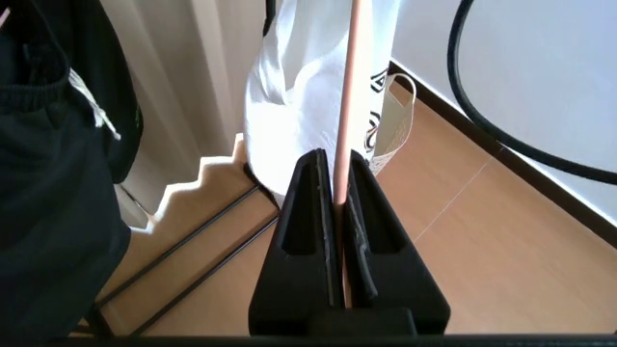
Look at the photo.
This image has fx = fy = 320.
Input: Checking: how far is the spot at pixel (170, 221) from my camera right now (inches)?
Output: 49.8
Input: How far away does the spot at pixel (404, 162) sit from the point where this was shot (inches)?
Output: 58.3
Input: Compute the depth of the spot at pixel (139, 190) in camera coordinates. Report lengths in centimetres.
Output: 109.0
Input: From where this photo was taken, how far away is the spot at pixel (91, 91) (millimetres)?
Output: 493
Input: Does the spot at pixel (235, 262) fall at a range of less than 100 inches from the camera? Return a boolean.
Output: True
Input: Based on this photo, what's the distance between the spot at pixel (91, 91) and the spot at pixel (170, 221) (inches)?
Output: 33.9
